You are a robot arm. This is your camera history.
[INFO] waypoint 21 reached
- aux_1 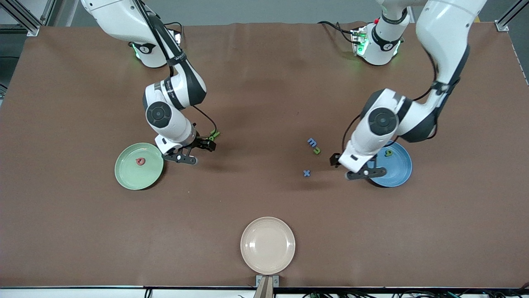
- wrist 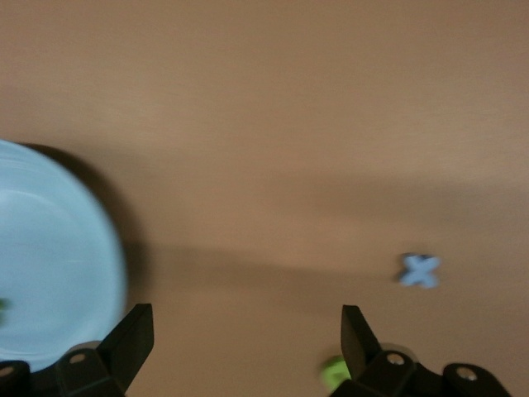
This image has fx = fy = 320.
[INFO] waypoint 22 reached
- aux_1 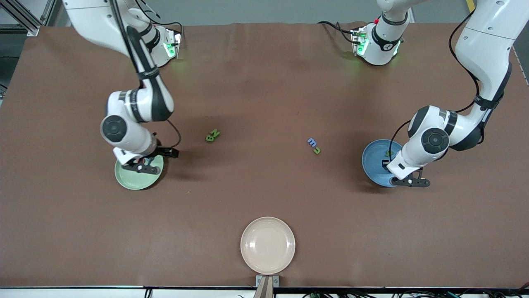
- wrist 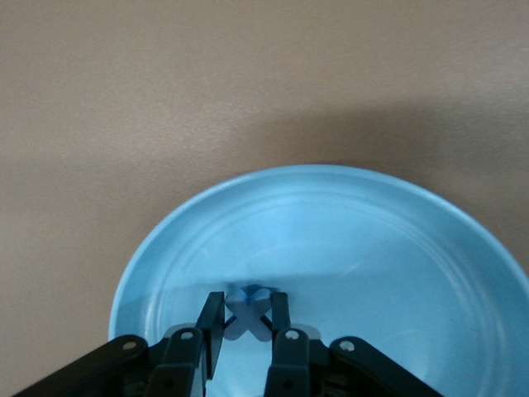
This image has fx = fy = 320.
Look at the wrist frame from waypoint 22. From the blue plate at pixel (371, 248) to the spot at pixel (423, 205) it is 0.034 meters.
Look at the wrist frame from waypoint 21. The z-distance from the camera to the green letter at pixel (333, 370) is 0.255 meters.
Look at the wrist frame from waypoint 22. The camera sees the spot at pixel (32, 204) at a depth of 0.179 meters.
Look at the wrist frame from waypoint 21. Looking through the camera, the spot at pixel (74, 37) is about 0.232 meters away.
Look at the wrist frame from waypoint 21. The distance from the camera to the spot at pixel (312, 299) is 0.254 meters.
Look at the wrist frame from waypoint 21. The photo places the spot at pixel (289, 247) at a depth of 0.248 meters.
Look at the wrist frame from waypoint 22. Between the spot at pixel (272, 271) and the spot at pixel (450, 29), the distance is 0.134 meters.
